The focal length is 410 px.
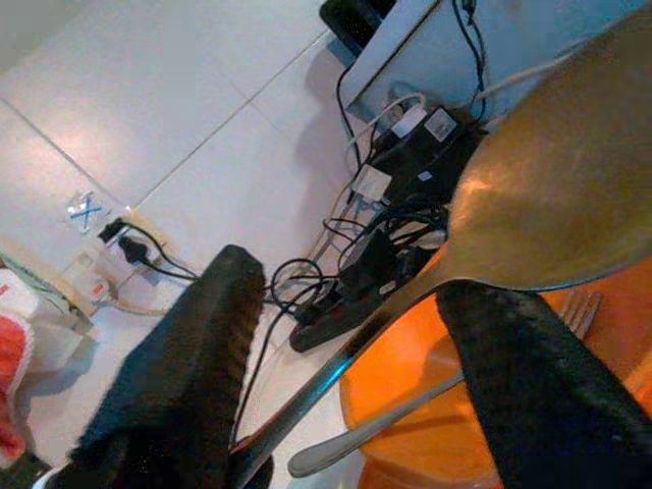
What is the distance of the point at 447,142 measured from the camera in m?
0.544

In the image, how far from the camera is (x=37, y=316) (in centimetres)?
58.4

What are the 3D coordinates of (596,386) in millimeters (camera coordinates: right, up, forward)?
(40, -22, 60)

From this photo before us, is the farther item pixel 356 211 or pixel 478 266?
pixel 356 211

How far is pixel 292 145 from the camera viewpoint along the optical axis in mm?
729

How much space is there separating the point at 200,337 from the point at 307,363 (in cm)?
50.4

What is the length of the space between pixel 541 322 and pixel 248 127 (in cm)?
69.6

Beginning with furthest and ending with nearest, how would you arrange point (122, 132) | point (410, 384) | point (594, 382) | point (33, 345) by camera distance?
point (122, 132), point (33, 345), point (410, 384), point (594, 382)

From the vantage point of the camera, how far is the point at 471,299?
0.280ft

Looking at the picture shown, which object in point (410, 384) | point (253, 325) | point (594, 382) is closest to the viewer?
point (594, 382)

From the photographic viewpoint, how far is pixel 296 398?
0.317 ft

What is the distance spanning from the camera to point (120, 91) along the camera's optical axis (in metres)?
0.668

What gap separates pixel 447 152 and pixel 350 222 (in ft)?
0.753

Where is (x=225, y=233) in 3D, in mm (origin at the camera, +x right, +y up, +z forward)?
(-167, 8, 686)

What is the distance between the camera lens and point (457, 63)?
0.514 meters

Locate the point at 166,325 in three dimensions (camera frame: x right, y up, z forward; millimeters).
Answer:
(-27, -15, 70)

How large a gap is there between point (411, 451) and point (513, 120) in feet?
0.523

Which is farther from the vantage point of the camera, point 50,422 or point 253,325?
point 50,422

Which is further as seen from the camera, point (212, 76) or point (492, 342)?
point (212, 76)

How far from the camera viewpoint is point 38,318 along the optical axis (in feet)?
1.921

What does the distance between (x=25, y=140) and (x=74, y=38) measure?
0.185m

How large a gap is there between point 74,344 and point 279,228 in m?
0.363

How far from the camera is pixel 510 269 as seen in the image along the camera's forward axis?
9.1cm
